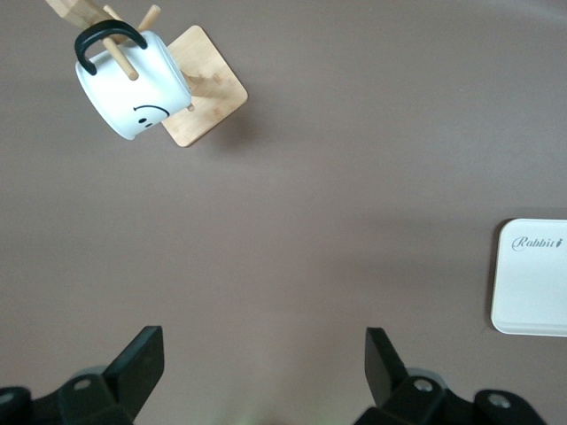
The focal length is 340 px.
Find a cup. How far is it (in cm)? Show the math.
Position in the image: (138, 104)
Endpoints: (87, 96), (168, 49)
Size in the image = sqrt((168 - 87)^2 + (96 - 49)^2) = 94 px
True size ≈ 9.2 cm
Distance from the camera = focal length * true size / size in the image = 340 * 9.2 / 94 = 33.3 cm
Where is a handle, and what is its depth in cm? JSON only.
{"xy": [104, 28], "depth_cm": 30.7}
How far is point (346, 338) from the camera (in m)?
0.68
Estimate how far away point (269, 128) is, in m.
0.63
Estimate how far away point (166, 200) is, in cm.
66.2
